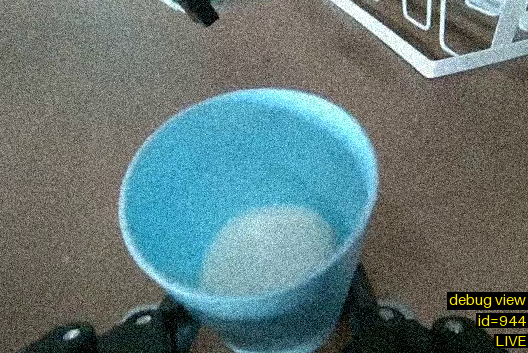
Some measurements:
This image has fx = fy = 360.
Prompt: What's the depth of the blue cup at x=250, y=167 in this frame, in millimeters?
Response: 147 mm

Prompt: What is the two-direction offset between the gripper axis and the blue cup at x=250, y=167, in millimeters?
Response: 11 mm left, 48 mm up

